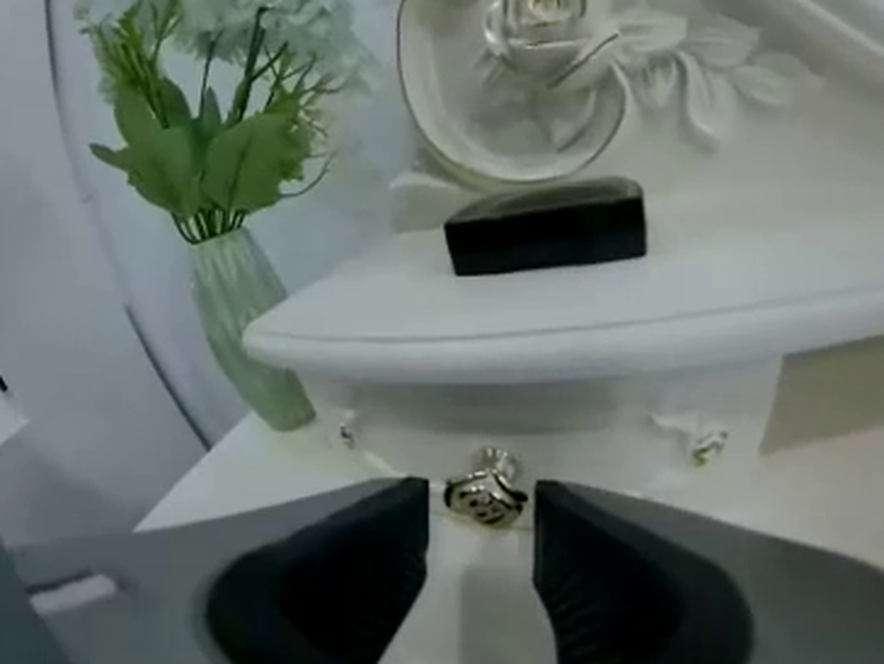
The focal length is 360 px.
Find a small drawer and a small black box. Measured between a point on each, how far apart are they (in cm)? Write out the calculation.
Small drawer: pixel (601, 408), depth ≈ 9.9 cm
Small black box: pixel (543, 229), depth ≈ 11.7 cm
Difference across the image ≈ 5.6 cm
Depth difference = 11.7 - 9.9 = 1.8 cm
Straight-line distance = sqrt(difference across the image^2 + depth difference^2) = sqrt(5.6^2 + 1.8^2) = 5.9 cm
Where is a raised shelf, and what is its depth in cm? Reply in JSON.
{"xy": [798, 289], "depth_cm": 7.7}
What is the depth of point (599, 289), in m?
0.10
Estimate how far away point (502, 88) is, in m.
0.18
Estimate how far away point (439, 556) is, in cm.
12.3
